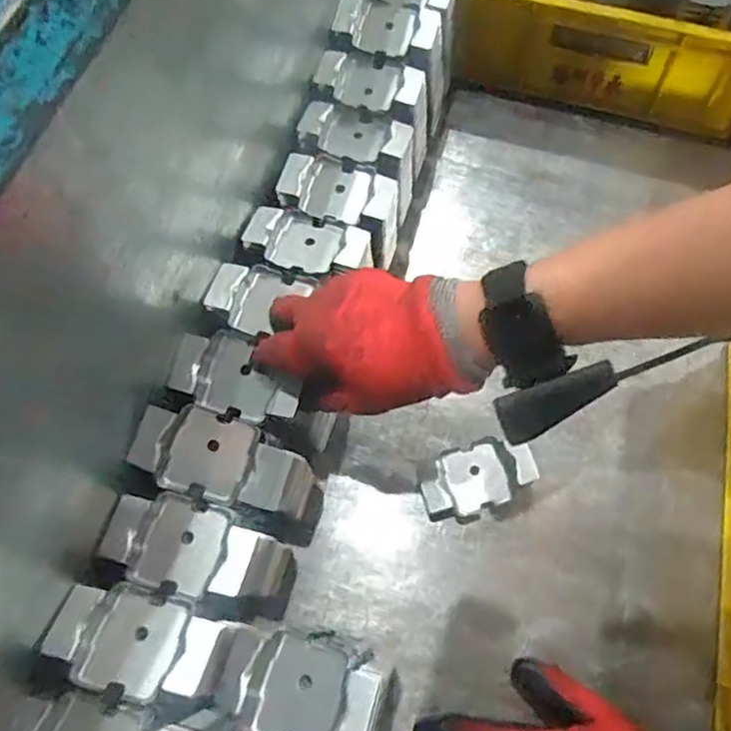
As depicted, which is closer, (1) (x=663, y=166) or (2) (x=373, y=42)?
(2) (x=373, y=42)

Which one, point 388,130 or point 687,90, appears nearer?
point 388,130

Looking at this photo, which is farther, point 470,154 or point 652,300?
point 470,154

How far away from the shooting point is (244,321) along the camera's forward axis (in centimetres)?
45.7

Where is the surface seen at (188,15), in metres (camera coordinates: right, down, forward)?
(-0.162, -0.321, 0.584)

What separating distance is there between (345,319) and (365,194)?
18.0cm

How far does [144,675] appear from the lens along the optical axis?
0.391 m

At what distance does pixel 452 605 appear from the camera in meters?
0.514

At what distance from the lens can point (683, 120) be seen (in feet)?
2.057

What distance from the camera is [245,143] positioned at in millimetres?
537

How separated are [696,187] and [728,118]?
0.073 m

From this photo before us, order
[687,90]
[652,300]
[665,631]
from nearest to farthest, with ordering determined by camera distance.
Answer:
[652,300] → [665,631] → [687,90]

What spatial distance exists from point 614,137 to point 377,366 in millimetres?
457

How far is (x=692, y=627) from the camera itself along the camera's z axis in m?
0.498

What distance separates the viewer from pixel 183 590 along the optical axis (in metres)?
0.415

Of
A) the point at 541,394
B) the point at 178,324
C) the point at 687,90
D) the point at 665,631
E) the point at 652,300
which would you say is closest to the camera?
the point at 652,300

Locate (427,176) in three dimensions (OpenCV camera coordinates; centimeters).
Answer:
(6.3, -19.2, 63.9)

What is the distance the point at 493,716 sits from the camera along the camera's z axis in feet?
1.587

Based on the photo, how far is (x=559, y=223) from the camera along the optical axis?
62.1 centimetres

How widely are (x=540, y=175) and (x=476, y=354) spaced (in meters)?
0.362

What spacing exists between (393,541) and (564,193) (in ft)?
1.229

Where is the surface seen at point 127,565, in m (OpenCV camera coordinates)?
(-0.142, 0.119, 0.417)

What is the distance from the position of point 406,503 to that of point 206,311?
0.223m
